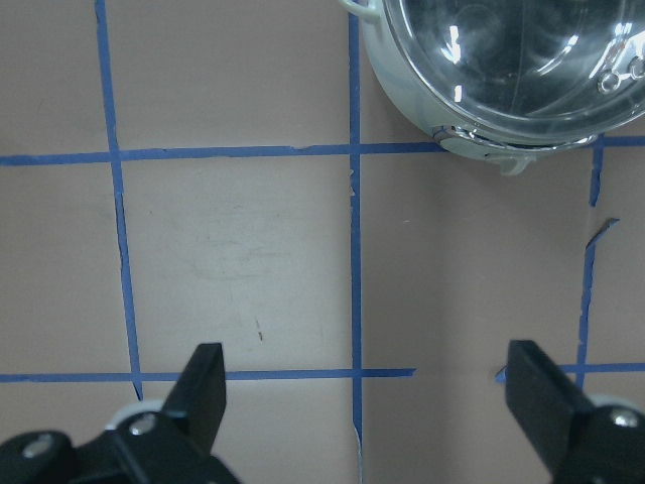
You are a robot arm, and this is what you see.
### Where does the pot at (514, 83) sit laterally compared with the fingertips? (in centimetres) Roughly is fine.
Right 14cm.

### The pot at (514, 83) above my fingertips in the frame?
Yes.

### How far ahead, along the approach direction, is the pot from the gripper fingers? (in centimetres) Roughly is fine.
Around 28cm.

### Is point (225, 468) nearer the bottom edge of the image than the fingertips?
Yes.

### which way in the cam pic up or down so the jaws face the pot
Up.

